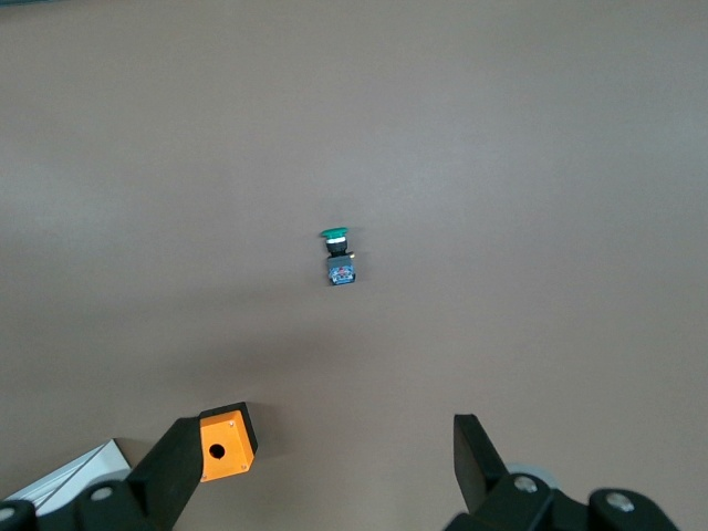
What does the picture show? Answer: A small bottle-like object with a green top and a blue patterned lower part is on a plain grey surface, with a robot gripper's black jaws at the bottom edge.
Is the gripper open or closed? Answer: Open
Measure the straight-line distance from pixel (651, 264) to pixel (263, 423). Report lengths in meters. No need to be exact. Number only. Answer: 0.63
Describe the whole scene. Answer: A plain grey-beige surface fills most of the view, with one small object near the middle that has a green top, a dark neck and a blue patterned lower part. Black gripper parts reach in from the bottom left and bottom right, and the left one has an orange piece with a dark hole at its tip. A white object is partly visible behind the left gripper part.
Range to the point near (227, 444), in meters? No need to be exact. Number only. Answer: 0.60
